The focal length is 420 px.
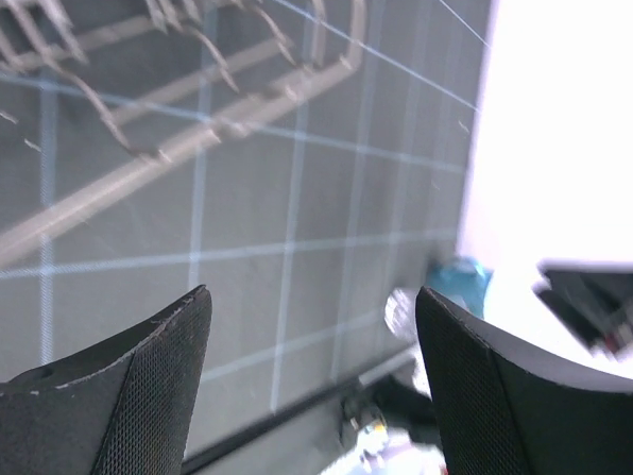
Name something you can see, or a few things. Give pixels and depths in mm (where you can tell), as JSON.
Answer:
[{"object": "dish rack", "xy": [140, 90], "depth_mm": 279}, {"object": "clear tumbler", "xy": [400, 314]}, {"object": "blue mug", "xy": [459, 276], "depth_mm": 651}]

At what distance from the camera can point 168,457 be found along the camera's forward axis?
0.10 metres

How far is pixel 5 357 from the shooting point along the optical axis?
0.24m

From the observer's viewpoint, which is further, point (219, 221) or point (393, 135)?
point (393, 135)

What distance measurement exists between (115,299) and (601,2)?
81.4cm

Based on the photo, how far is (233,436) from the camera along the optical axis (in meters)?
0.41

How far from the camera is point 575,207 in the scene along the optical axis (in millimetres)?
697

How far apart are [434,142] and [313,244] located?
29.7 cm

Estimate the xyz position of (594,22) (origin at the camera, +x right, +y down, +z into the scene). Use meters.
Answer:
(0.449, -0.347, 0.664)

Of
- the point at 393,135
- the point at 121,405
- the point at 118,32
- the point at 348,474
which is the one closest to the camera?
the point at 121,405

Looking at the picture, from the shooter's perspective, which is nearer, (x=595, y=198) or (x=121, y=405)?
(x=121, y=405)

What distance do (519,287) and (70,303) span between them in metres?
0.73

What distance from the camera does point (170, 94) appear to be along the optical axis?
0.29m

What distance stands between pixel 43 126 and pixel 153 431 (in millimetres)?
217

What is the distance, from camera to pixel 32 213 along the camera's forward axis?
243mm

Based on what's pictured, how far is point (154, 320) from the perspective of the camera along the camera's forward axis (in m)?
0.11

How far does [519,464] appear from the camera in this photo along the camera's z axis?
73 mm

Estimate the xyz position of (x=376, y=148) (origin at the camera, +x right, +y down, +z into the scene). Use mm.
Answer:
(73, -108, 508)
